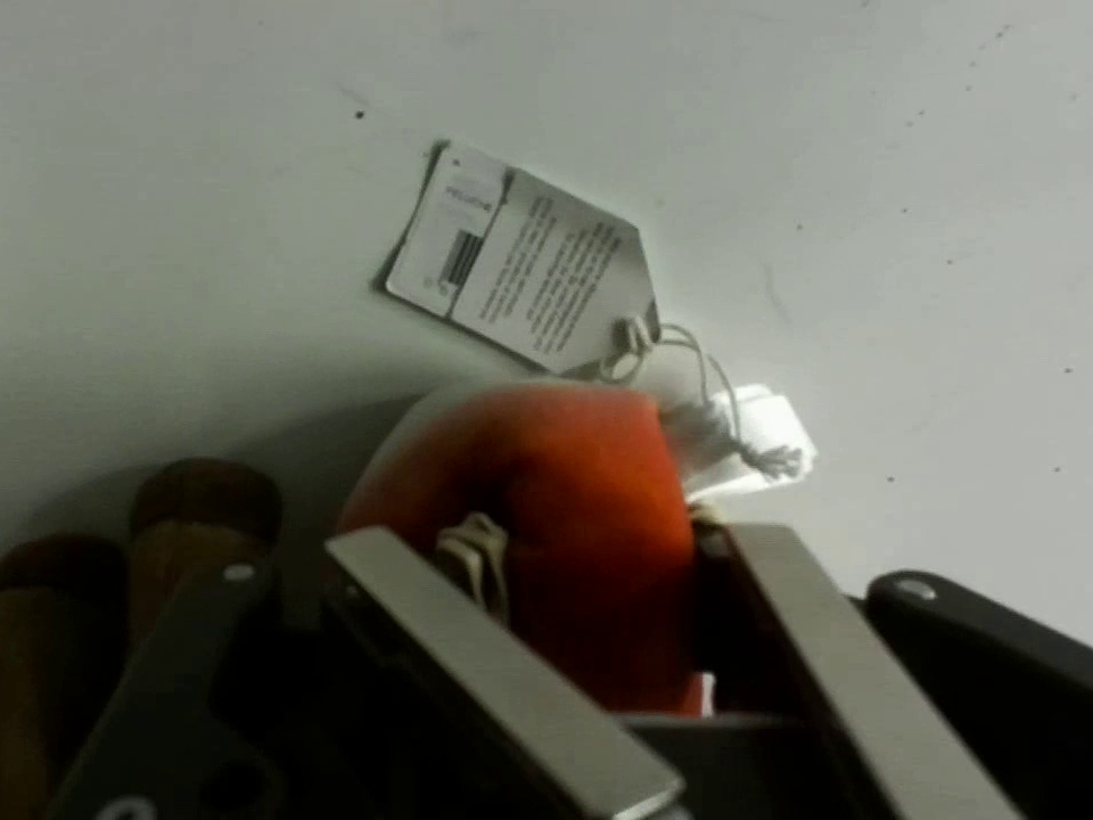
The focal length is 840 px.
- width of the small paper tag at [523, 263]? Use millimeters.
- 34 millimeters
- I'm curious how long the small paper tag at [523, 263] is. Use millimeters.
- 49 millimeters
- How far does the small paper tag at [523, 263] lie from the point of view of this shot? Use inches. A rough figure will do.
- 7 inches
